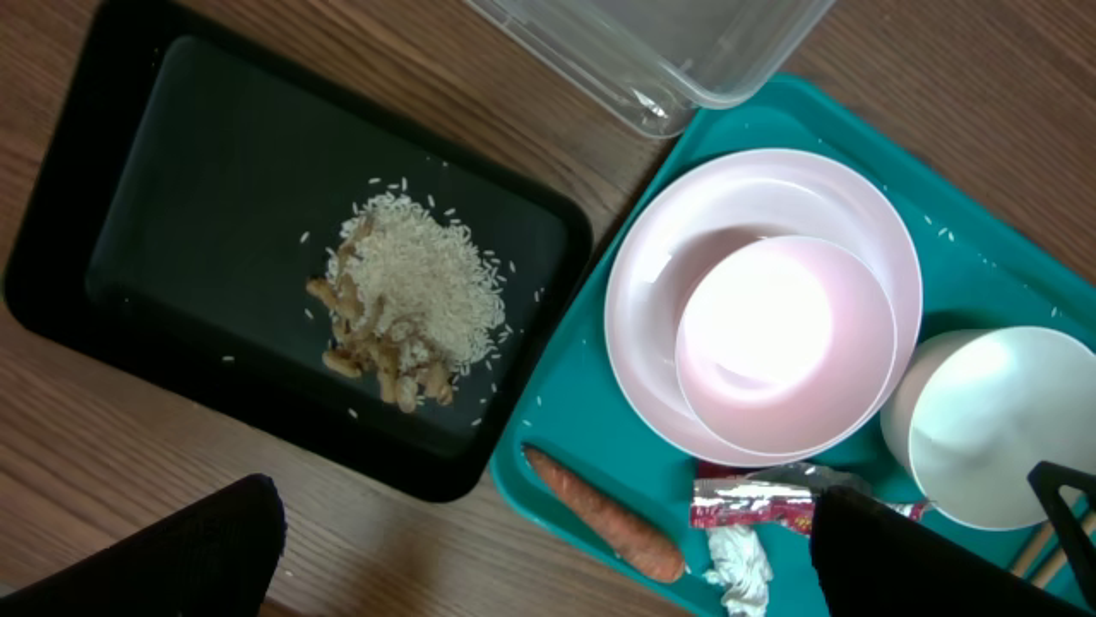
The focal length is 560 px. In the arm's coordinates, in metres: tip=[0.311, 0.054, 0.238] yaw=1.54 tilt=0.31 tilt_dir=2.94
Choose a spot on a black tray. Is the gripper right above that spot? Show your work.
Black tray: at (218, 153)
Going straight down, the gripper lands at: (527, 306)
Offset right in the image ≈ -0.176 m
Offset up in the image ≈ 0.089 m
Image right, in the arm's axes = (cos(yaw), sin(yaw)) = (cos(1.54), sin(1.54)) = (0.031, 1.000)
Image up, in the arm's axes = (-sin(yaw), cos(yaw)) = (-1.000, 0.031)
Move = offset right × image right + offset up × image up = -0.176 × (0.031, 1.000) + 0.089 × (-1.000, 0.031) = (-0.094, -0.173) m
Goal = tip + move = (0.311, 0.054) + (-0.094, -0.173) = (0.217, -0.119) m
Distance to move = √((-0.094)² + (-0.173)²) = 0.197 m
Lined up (within 0.02 m)? 0.197 ≥ 0.02, so no
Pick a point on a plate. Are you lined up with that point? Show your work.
Plate: at (762, 194)
Going straight down, the gripper lands at: (527, 306)
Offset right in the image ≈ 0.135 m
Offset up in the image ≈ 0.067 m
Image right, in the arm's axes = (cos(yaw), sin(yaw)) = (cos(1.54), sin(1.54)) = (0.031, 1.000)
Image up, in the arm's axes = (-sin(yaw), cos(yaw)) = (-1.000, 0.031)
Move = offset right × image right + offset up × image up = 0.135 × (0.031, 1.000) + 0.067 × (-1.000, 0.031) = (-0.063, 0.137) m
Goal = tip + move = (0.311, 0.054) + (-0.063, 0.137) = (0.248, 0.191) m
Distance to move = √((-0.063)² + 0.137²) = 0.151 m
Lined up (within 0.02 m)? 0.151 ≥ 0.02, so no
